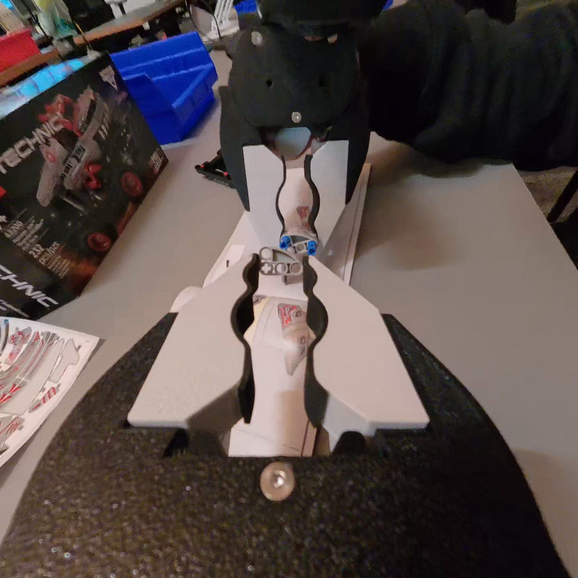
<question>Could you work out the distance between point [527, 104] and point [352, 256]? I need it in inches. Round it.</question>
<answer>7in</answer>
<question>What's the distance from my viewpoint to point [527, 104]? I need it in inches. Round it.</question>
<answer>9in</answer>
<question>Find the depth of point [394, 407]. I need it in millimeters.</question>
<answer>68mm</answer>
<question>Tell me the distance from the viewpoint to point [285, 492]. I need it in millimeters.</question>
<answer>52mm</answer>
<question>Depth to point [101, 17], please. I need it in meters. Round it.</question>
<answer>3.28m</answer>
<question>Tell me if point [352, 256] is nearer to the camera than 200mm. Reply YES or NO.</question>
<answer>NO</answer>
